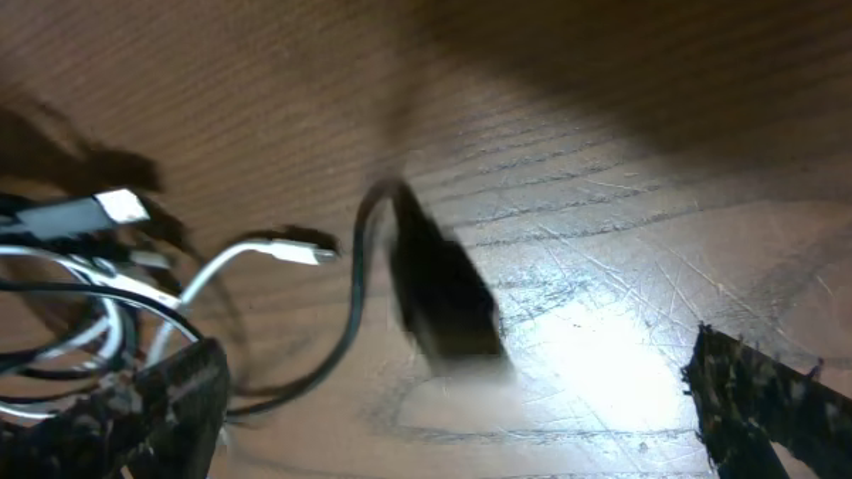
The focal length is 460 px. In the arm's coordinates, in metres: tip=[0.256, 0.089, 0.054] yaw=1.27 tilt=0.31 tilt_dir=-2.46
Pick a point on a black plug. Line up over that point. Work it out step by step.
Black plug: at (448, 308)
Going straight down, the gripper lands at: (500, 276)
Offset right in the image: about -0.019 m
Offset up in the image: about -0.014 m
Image right, in the arm's axes = (cos(yaw), sin(yaw)) = (cos(1.27), sin(1.27)) = (0.296, 0.955)
Image up, in the arm's axes = (-sin(yaw), cos(yaw)) = (-0.955, 0.296)
Move = offset right * image right + offset up * image up = -0.019 * (0.296, 0.955) + (-0.014) * (-0.955, 0.296) = (0.008, -0.022) m
New position = tip + move = (0.256, 0.089) + (0.008, -0.022) = (0.264, 0.067) m
Distance to move = sqrt(0.008^2 + (-0.022)^2) = 0.023 m
Lined up already (within 0.02 m)? 0.023 >= 0.02, so no
